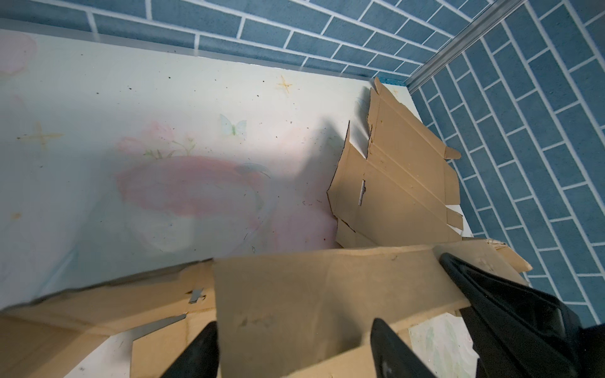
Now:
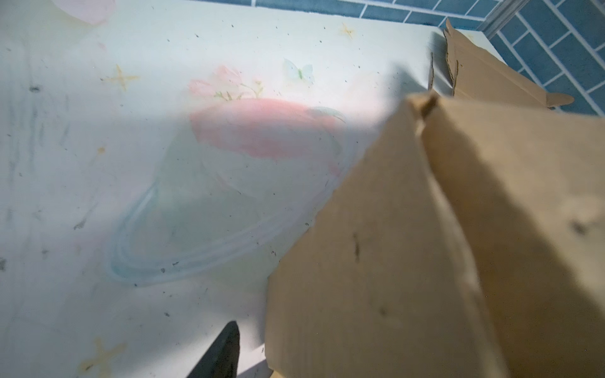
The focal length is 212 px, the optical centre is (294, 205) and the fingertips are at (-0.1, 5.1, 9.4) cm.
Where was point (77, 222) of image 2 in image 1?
out of view
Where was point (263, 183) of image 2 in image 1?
[185, 241]
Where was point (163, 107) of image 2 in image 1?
[87, 167]
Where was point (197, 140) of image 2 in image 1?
[122, 201]
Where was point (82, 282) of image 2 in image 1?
out of view
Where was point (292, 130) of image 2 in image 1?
[219, 187]
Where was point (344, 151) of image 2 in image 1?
[265, 205]
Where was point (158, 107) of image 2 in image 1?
[82, 168]
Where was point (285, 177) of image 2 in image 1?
[207, 233]
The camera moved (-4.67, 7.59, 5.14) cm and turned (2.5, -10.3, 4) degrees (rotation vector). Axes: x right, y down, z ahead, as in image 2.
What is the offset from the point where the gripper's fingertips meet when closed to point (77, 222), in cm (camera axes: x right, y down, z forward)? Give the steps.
In image 1: out of view, so can't triangulate
Estimated depth ≈ 15.6 cm
Right of the camera ≈ -15.9 cm
Down from the camera ≈ 1.0 cm
Offset = (right, down, depth) − fingertips = (-15.9, 1.0, 15.6) − (-0.1, 5.1, 9.4) = (-15.8, -4.1, 6.2) cm
Between the fingers? no
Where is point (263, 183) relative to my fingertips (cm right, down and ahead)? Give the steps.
In image 1: (185, 241)
Lens distortion: small, but non-square pixels can throw off triangulation
Estimated depth ≈ 21.0 cm
Right of the camera = (x − centre x) × depth ÷ focal length = (263 − 294) × 21.0 ÷ 212 = -3.1 cm
Down from the camera = (y − centre y) × depth ÷ focal length = (183 − 205) × 21.0 ÷ 212 = -2.2 cm
Offset = (right, down, depth) − fingertips = (-3.1, -2.2, 21.0) − (-0.1, 5.1, 9.4) = (-3.0, -7.3, 11.6) cm
Between the fingers? no
